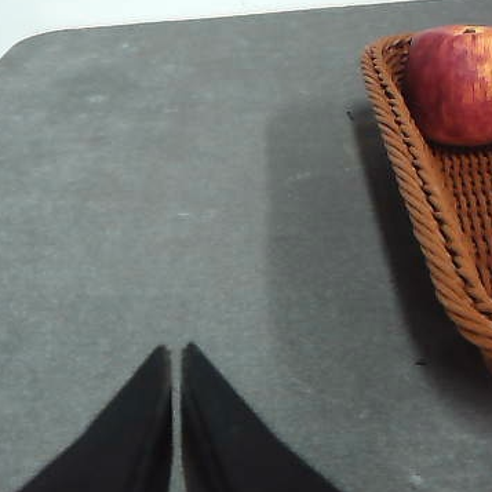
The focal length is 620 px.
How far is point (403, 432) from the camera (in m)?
0.238
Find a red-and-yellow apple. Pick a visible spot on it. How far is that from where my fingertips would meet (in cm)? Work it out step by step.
Where the fingertips would meet: at (182, 363), depth ≈ 12.3 cm
Red-and-yellow apple: at (467, 73), depth ≈ 34.6 cm
Forward = object depth - fingertip depth = 34.6 - 12.3 = 22.3 cm
Right of the fingertips ≈ 15.9 cm
Down from the fingertips ≈ -10.6 cm
Straight-line distance = sqrt(forward^2 + right^2 + down^2) = sqrt(22.3^2 + 15.9^2 + (-10.6)^2) = 29.4 cm
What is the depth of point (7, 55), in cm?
69.2
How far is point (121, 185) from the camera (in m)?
0.415
